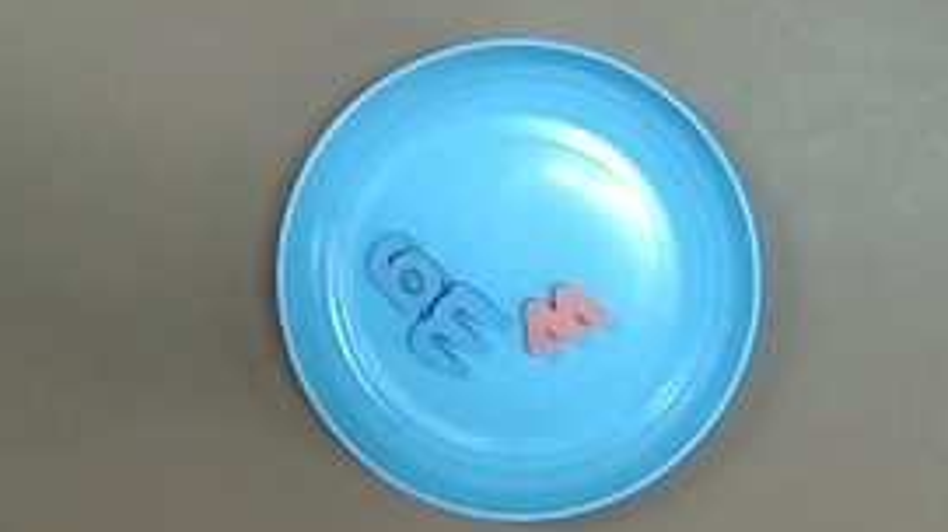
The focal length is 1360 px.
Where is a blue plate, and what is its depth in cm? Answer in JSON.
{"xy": [519, 281], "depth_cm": 56.8}
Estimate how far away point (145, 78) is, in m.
0.57
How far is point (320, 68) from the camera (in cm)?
56.7
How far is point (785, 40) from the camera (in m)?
0.56
